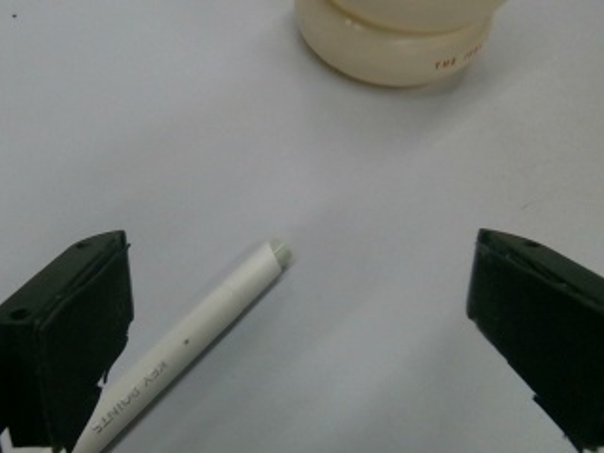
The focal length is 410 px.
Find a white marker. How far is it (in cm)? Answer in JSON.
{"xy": [127, 395], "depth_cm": 13.1}
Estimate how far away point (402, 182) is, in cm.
18.6
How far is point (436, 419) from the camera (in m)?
0.14
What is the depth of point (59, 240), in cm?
16.6
